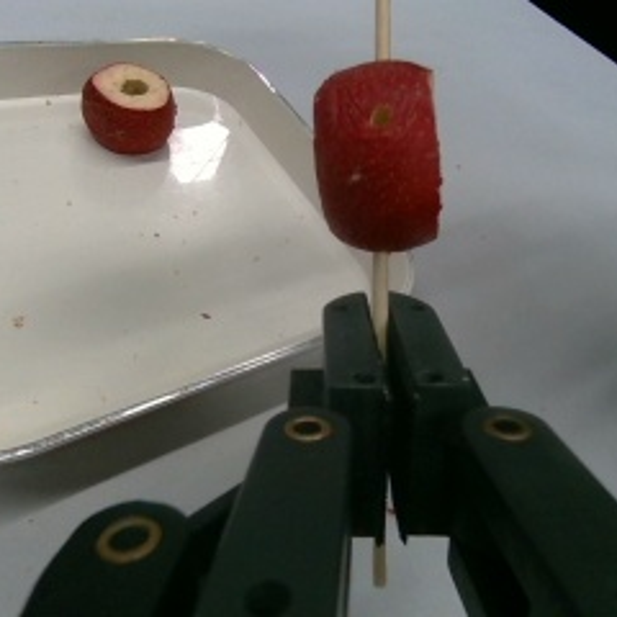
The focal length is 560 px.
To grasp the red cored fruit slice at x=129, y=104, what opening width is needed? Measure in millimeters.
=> Looks like 30 millimetres.
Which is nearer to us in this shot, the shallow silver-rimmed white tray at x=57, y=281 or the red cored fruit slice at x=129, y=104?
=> The nearer one is the shallow silver-rimmed white tray.
